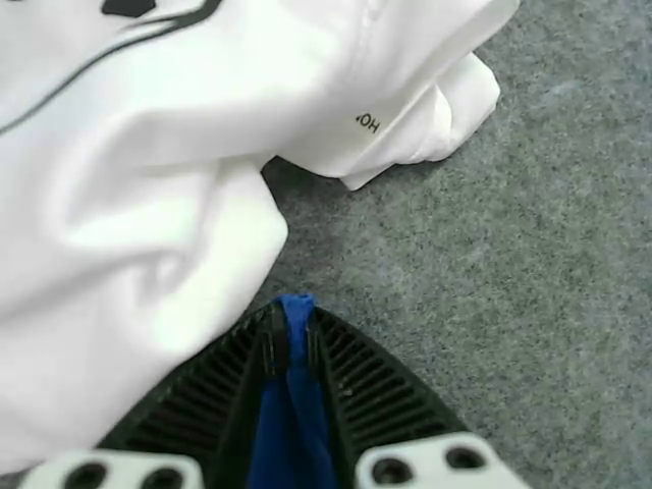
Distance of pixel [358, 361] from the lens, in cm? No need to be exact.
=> Roughly 10 cm.
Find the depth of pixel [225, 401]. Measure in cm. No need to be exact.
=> Approximately 9 cm.
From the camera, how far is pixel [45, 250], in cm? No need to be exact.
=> Roughly 8 cm.
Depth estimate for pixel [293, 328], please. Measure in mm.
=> I'd say 128 mm.
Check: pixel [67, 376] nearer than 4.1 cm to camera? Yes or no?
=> No
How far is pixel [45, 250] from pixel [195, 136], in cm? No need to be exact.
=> 3 cm or so.
